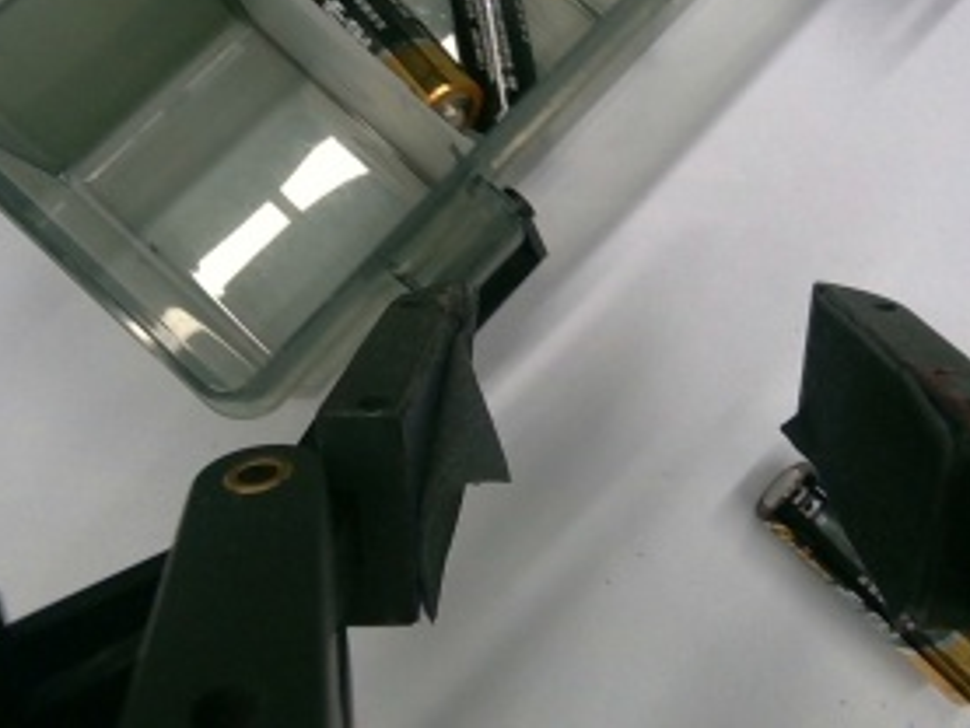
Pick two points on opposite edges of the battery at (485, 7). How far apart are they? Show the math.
Physical size ≈ 1.2 cm
Edge pixels: (458, 13), (519, 1)
Size in the image = √((519 - 458)² + (13 - 1)²) = 62 px
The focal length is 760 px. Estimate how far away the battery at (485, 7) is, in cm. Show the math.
Depth = focal length × physical size / size in the image = 760 × 1.2 / 62 = 14.7 cm
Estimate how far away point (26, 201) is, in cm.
10.8
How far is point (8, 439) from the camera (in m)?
0.136
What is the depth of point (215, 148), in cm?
14.6
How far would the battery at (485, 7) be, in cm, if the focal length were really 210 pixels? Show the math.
Depth = focal length × physical size / size in the image = 210 × 1.2 / 62 = 4.1 cm
